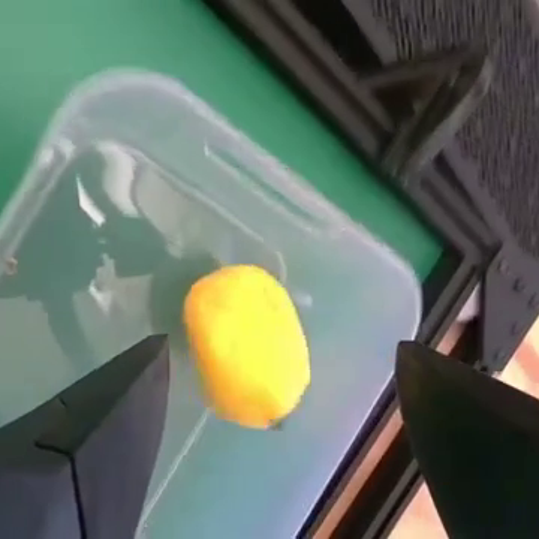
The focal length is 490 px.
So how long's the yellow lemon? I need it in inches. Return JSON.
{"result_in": 2.5}

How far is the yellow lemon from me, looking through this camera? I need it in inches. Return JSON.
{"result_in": 7.1}

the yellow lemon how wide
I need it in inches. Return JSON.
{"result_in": 1.7}

